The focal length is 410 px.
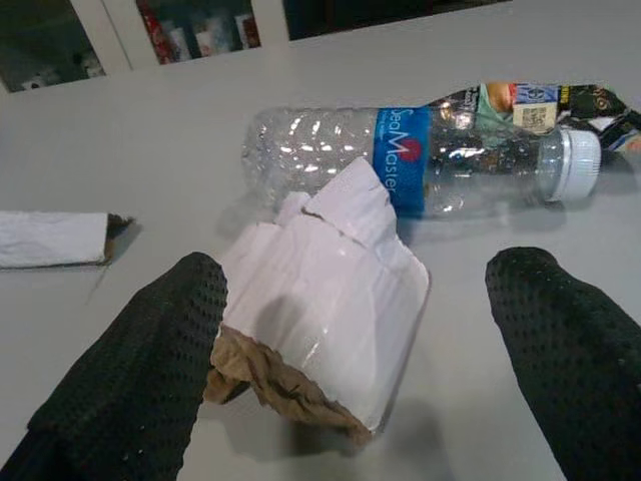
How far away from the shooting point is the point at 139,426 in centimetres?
6.0

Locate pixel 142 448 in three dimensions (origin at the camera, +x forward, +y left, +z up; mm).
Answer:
(61, 27, -31)

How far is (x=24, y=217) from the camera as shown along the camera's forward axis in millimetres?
218

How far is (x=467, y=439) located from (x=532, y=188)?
0.11 metres

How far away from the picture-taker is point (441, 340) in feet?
0.47

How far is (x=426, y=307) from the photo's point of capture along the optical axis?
158 millimetres

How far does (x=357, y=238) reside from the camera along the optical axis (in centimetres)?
16.0

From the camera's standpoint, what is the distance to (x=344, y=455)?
12.1 centimetres

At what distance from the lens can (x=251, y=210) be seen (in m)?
0.23

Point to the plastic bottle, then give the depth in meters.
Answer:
(421, 165), 0.177 meters

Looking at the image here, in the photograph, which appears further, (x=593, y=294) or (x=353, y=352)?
(x=353, y=352)

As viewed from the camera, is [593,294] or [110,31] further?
[110,31]

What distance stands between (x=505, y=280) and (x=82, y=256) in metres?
0.20

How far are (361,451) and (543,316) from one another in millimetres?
72

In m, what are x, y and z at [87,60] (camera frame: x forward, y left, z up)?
(0.959, 0.559, 0.430)

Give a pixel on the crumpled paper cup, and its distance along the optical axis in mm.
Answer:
(321, 302), 138 mm

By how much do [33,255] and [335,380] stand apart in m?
0.18

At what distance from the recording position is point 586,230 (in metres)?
0.17

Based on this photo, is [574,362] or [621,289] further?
[621,289]
